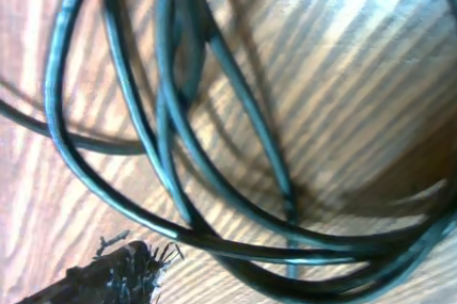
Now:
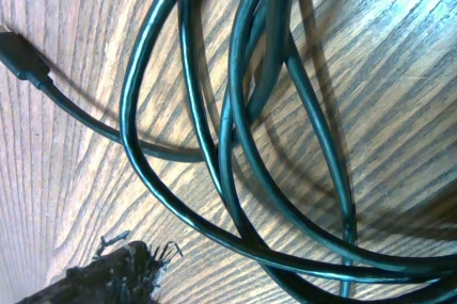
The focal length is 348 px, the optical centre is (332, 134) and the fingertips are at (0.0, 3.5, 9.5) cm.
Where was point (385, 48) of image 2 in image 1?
[297, 17]
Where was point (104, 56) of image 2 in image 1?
[22, 45]
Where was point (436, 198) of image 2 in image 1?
[365, 169]
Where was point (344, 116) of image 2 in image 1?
[268, 91]
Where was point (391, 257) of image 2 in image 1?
[335, 237]
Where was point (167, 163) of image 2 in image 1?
[105, 157]
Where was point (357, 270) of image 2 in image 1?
[304, 253]
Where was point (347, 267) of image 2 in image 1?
[294, 250]
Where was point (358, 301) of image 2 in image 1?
[308, 282]
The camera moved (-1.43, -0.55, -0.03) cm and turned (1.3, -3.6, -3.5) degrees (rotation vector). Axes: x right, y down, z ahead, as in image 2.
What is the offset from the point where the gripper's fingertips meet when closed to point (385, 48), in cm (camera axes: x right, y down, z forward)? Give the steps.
Match in image 1: (297, 17)
Lens distortion: small
With the camera's turn undone = (297, 17) rotated by (-1.3, 3.6, 3.5) degrees = (326, 25)
Parallax in x = 326 - 385 = -59 px
Pixels from centre = 326 - 332 = -6 px
Depth = (focal length * move right - pixels from centre * move ahead) / parallax = (348 * (-1.43) - (-6) * (-0.03)) / (-59) = (-497.64 - 0.18) / (-59) = -497.82 / (-59) = 8.4 cm
Right of the camera = (x - centre x) * depth / focal length = (385 - 332) * 8.4 / 348 = 1.3 cm
Down from the camera = (y - centre y) * depth / focal length = (48 - 134) * 8.4 / 348 = -2.1 cm
Offset = (right, down, depth) - fingertips = (1.3, -2.1, 8.4) - (0.0, 3.5, 9.5) = (1.3, -5.6, -1.1) cm
Would closing now pinch that exact spot? no
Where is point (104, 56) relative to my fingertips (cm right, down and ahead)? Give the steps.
Match in image 1: (22, 45)
Lens distortion: small
With the camera's turn undone = (22, 45) rotated by (-1.3, 3.6, 3.5) degrees = (66, 41)
Parallax in x = 66 - 104 = -38 px
Pixels from centre = 66 - 332 = -266 px
Depth = (focal length * move right - pixels from centre * move ahead) / parallax = (348 * (-1.43) - (-266) * (-0.03)) / (-38) = (-497.64 - 7.98) / (-38) = -505.62 / (-38) = 13.3 cm
Right of the camera = (x - centre x) * depth / focal length = (104 - 332) * 13.3 / 348 = -8.7 cm
Down from the camera = (y - centre y) * depth / focal length = (56 - 134) * 13.3 / 348 = -3.0 cm
Offset = (right, down, depth) - fingertips = (-8.7, -3.0, 13.3) - (0.0, 3.5, 9.5) = (-8.7, -6.5, 3.8) cm
Would closing now pinch that exact spot? no
